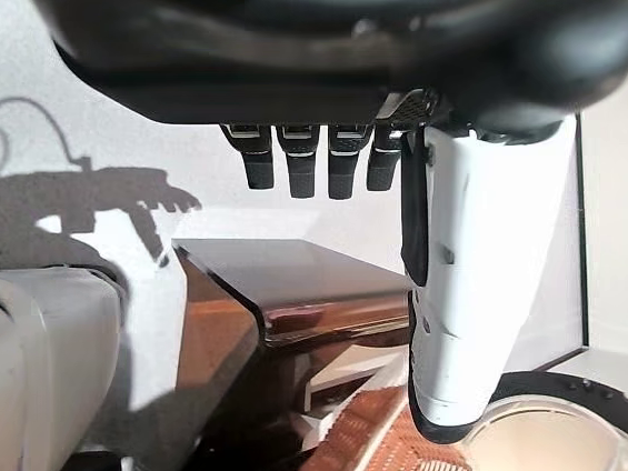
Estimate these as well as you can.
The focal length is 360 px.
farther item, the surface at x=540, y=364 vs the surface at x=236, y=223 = the surface at x=540, y=364
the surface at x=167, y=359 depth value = 62 cm
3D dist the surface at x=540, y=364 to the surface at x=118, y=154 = 141 cm
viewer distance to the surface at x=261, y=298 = 34 cm
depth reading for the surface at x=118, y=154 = 57 cm
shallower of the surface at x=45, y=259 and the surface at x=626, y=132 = the surface at x=45, y=259
